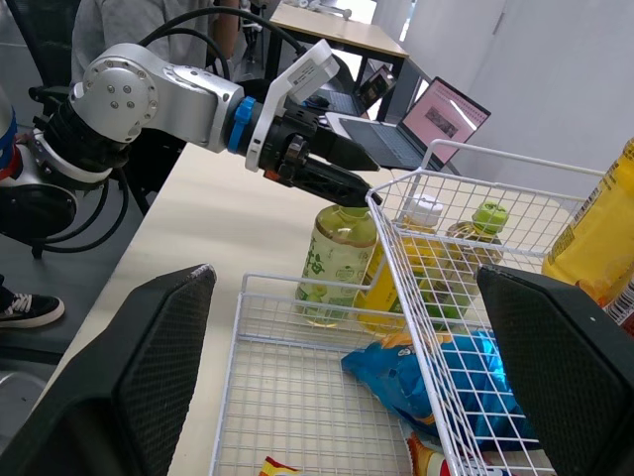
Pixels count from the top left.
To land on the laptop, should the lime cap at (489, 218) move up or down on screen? Up
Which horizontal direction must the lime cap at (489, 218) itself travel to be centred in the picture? Left
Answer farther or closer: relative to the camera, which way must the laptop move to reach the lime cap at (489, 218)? Closer
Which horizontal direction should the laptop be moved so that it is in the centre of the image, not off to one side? Left
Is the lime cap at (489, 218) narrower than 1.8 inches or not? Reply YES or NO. YES
